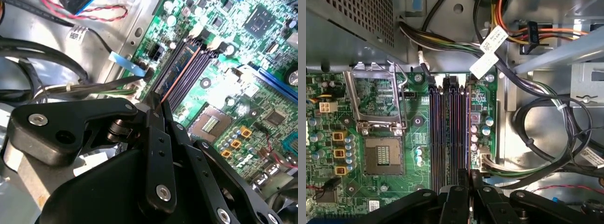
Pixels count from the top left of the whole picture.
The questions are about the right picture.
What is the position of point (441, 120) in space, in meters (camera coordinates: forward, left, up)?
(0.197, 0.013, -0.008)

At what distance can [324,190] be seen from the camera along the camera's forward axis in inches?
7.75

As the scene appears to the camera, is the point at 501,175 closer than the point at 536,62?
No

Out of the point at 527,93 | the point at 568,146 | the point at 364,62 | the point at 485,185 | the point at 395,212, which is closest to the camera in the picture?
the point at 395,212

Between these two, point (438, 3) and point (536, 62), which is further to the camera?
point (438, 3)

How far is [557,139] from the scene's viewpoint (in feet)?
0.70

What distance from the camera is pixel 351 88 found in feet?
0.58

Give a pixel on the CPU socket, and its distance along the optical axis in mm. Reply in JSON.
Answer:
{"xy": [383, 155], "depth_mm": 206}

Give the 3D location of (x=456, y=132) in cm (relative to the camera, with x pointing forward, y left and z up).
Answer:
(19.8, -0.2, -2.1)

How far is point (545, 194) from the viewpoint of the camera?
219mm

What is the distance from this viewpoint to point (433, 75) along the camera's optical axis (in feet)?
0.59

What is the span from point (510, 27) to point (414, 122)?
135mm

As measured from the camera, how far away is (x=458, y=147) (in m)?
0.20

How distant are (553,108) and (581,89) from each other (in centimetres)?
6.0

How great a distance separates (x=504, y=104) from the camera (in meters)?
0.21

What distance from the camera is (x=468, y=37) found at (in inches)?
7.96

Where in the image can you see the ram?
[468,137]

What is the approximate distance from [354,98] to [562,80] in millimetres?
209

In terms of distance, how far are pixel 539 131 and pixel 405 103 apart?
14.8 centimetres
